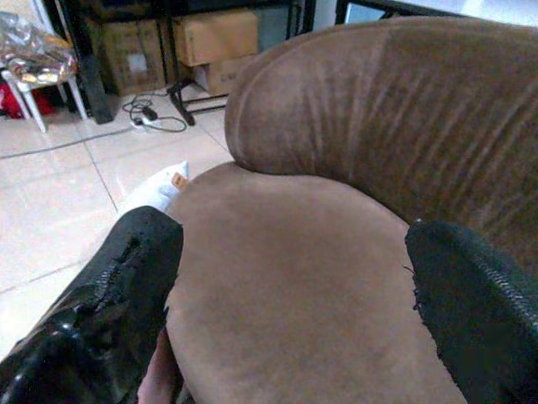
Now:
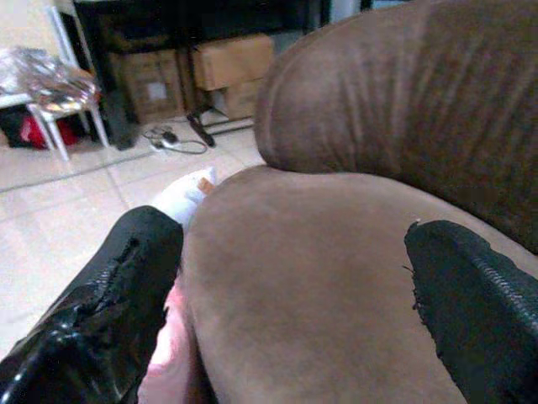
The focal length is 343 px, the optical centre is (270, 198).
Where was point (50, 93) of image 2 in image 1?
[24, 62]
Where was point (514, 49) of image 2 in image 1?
[450, 86]
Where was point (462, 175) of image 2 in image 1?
[402, 190]
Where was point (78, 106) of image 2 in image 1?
[55, 78]
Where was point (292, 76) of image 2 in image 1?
[261, 87]
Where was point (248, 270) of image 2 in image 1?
[209, 270]
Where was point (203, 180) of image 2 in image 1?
[177, 175]
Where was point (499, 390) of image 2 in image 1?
on the gripper
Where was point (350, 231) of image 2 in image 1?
[299, 237]
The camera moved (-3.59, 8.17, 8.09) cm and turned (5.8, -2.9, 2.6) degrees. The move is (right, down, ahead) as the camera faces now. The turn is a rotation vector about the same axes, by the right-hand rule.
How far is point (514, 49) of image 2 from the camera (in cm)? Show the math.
Match in image 1: (450, 86)
Lens distortion: small
With the camera's turn undone = (450, 86) rotated by (-5.8, 2.9, -2.6) degrees = (463, 112)
Disparity in y = 112 - 49 = 63 px
Pixels from centre = 112 - 198 = -86 px
Depth = (focal length · move down - pixels from centre · move ahead) / disparity = (343 · 8.17 - (-86) · 8.09) / 63 = (2802.31 - (-695.74)) / 63 = 3498.05 / 63 = 55.5 cm
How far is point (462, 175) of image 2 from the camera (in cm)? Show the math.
Match in image 1: (402, 190)
Lens distortion: small
With the camera's turn undone = (402, 190) rotated by (-5.8, 2.9, -2.6) degrees = (423, 218)
Disparity in y = 218 - 175 = 43 px
Pixels from centre = 218 - 198 = 20 px
Depth = (focal length · move down - pixels from centre · move ahead) / disparity = (343 · 8.17 - 20 · 8.09) / 43 = (2802.31 - 161.8) / 43 = 2640.51 / 43 = 61.4 cm
